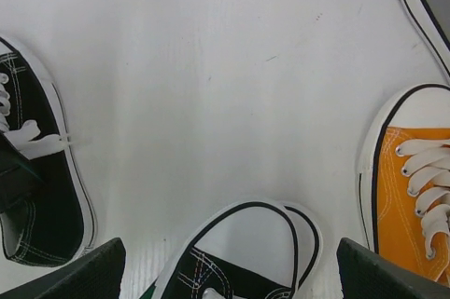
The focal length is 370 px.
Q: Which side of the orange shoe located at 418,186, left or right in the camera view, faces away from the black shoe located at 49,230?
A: right
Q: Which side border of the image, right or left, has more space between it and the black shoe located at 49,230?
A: right
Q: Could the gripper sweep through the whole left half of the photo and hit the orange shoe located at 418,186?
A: no
